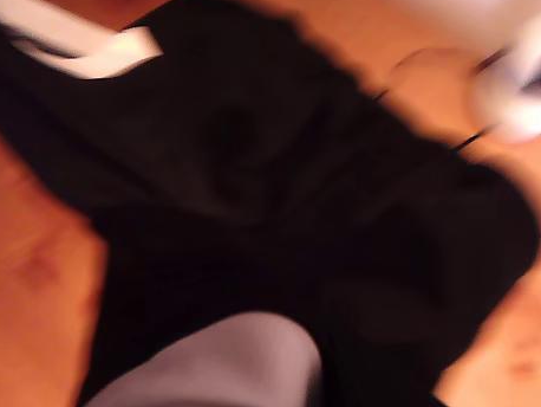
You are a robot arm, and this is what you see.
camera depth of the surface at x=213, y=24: 533 mm
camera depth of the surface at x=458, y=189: 446 mm
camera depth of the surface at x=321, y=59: 528 mm
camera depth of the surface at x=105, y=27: 551 mm
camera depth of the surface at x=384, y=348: 384 mm
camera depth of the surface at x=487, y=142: 503 mm
